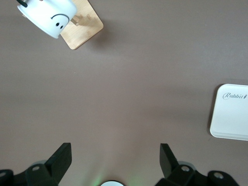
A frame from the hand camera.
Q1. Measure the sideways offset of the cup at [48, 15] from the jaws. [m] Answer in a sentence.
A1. The left/right displacement of the cup at [48, 15] relative to the tool tip is 0.149 m to the left.

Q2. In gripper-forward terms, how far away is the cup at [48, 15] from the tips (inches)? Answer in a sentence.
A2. To be level with the cup at [48, 15], the gripper must still advance 6.4 in.

